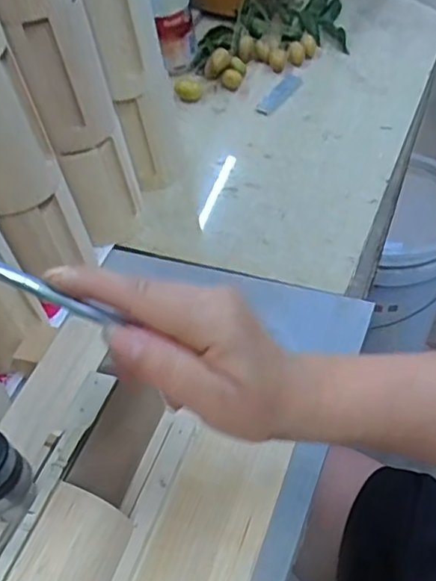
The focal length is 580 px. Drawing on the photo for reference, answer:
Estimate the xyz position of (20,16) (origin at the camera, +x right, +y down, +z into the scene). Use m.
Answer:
(-0.128, -0.178, 0.469)

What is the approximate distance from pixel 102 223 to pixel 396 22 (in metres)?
0.515

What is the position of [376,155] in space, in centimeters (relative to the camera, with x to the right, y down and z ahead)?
(17.6, -14.2, 65.9)

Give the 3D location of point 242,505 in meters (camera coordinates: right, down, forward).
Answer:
(0.016, 0.141, 0.364)

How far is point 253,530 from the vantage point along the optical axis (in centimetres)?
35.5

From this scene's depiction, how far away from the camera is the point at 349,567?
0.459 meters

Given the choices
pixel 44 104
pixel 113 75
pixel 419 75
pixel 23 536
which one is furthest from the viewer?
pixel 419 75

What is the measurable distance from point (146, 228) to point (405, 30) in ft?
1.535

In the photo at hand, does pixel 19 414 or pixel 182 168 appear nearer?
pixel 19 414

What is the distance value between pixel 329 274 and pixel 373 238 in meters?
0.086

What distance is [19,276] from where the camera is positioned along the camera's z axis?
0.870 feet

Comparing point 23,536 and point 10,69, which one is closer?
point 23,536

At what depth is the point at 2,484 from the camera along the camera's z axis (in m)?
0.259

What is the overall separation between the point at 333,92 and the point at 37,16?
1.192 feet

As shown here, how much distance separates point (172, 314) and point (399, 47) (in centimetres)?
67.1

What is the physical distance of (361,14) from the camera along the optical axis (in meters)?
0.856

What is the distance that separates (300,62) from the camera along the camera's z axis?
0.780 metres

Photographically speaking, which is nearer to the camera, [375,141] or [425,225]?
[375,141]

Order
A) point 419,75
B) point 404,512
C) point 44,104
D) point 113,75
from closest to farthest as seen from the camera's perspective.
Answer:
point 404,512
point 44,104
point 113,75
point 419,75

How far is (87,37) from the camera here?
522 mm

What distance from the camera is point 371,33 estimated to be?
32.33 inches

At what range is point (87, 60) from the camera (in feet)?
1.728

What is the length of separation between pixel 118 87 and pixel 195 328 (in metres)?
0.369
